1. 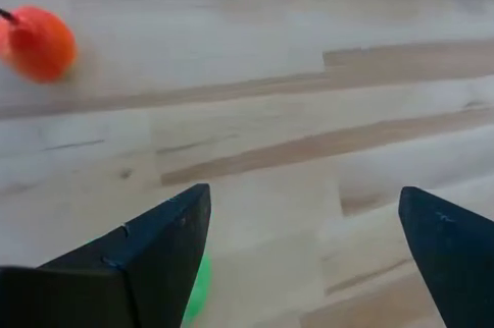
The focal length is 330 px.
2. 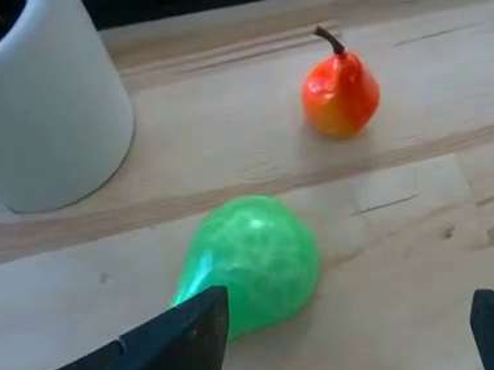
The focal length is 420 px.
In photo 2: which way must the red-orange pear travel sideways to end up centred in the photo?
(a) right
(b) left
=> b
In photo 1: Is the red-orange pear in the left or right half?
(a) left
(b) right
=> a
